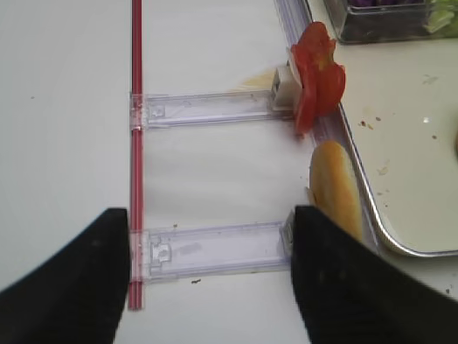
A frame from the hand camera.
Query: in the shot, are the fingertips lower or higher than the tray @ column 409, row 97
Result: Lower.
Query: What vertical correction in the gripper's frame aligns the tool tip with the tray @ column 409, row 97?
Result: 4.4 cm down.
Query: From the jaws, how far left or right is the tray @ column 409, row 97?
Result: 19.4 cm right.
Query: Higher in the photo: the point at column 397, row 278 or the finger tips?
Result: The finger tips.
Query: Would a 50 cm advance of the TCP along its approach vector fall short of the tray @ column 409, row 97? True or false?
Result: False.
